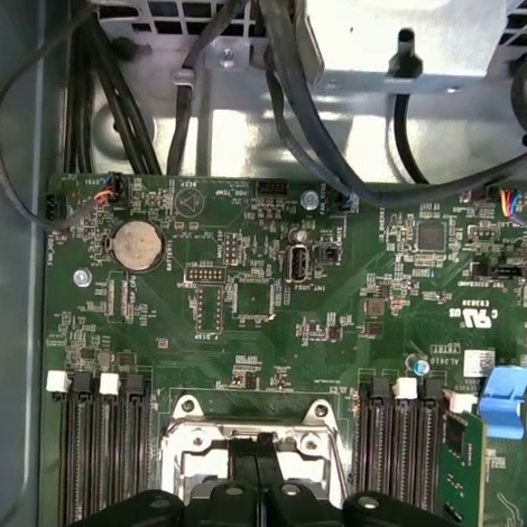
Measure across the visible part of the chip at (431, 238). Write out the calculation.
True size ≈ 1.2 cm
Edge pixels: (431, 221), (431, 250)
Size in the image = 250 − 221 = 29 px
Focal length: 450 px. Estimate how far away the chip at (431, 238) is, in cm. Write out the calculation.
Distance = focal length × true size / size in the image = 450 × 1.2 / 29 = 18.6 cm
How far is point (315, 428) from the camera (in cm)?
18.1
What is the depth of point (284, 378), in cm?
18.7
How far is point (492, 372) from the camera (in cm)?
17.8
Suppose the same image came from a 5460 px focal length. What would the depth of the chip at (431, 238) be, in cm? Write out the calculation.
Distance = focal length × true size / size in the image = 5460 × 1.2 / 29 = 225.9 cm
